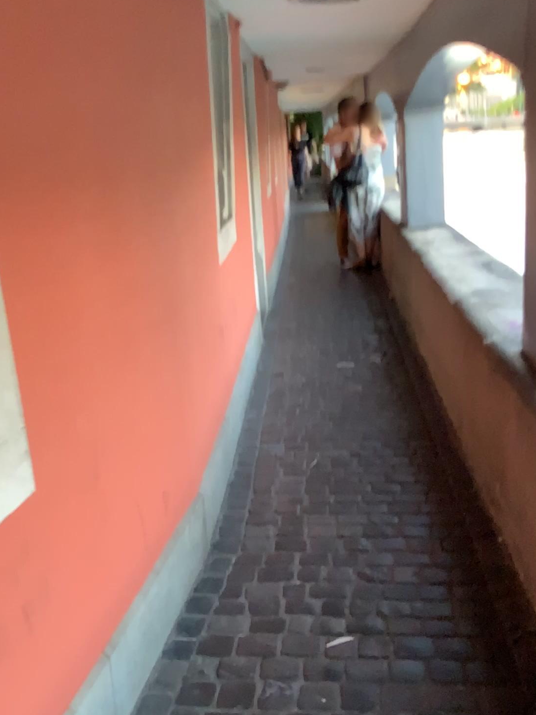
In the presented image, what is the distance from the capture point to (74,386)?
1668 millimetres

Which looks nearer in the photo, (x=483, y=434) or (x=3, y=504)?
(x=3, y=504)

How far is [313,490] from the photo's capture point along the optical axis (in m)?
3.05

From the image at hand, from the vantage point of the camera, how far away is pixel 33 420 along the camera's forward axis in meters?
1.48

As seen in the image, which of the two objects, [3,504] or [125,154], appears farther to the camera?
[125,154]

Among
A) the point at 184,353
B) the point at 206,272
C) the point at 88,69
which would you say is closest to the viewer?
the point at 88,69

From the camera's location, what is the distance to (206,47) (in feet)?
10.9

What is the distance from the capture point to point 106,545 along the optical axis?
6.02 feet

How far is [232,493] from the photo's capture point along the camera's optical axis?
305 centimetres

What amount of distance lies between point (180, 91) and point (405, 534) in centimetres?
168

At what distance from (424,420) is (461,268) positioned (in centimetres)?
96

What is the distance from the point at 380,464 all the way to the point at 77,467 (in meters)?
1.84

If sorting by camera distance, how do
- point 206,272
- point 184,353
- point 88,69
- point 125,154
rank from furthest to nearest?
point 206,272
point 184,353
point 125,154
point 88,69

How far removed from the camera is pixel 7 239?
1395 millimetres

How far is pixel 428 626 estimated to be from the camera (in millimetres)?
2153

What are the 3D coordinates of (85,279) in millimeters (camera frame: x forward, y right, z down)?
(1728, -409, -173)

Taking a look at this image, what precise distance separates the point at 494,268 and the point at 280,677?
274 cm

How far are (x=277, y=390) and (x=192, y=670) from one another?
7.88 ft

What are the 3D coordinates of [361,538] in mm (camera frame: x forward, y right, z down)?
(2668, 324, 625)

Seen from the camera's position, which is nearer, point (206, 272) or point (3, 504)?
point (3, 504)

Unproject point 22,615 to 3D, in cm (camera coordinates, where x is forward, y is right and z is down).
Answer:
(144, -46, 48)

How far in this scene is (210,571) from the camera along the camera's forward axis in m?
2.51

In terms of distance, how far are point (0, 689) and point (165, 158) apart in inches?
60.2
